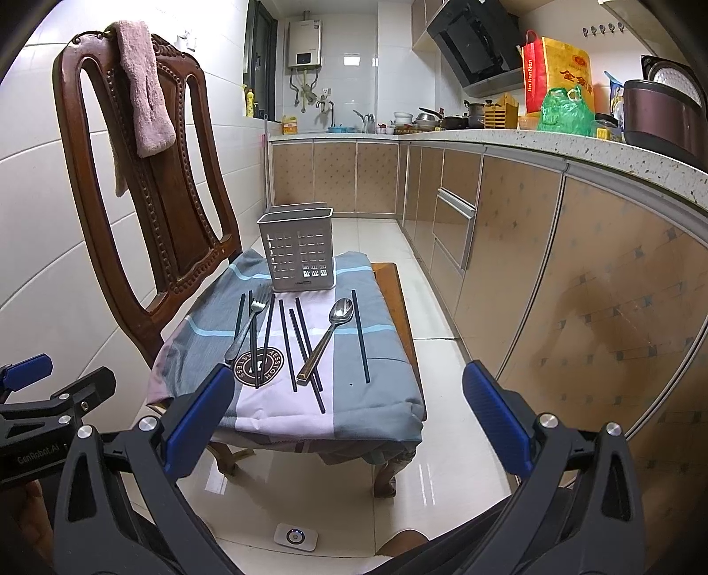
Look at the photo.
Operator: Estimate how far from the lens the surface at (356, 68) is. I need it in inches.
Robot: 85.2 in
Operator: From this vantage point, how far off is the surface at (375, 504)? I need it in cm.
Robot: 51.9 cm
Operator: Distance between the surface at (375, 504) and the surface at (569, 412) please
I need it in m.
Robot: 0.498 m
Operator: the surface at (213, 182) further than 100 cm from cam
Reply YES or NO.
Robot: NO
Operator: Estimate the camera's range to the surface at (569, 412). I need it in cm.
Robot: 36.5 cm
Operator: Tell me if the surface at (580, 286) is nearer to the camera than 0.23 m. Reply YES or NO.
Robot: NO
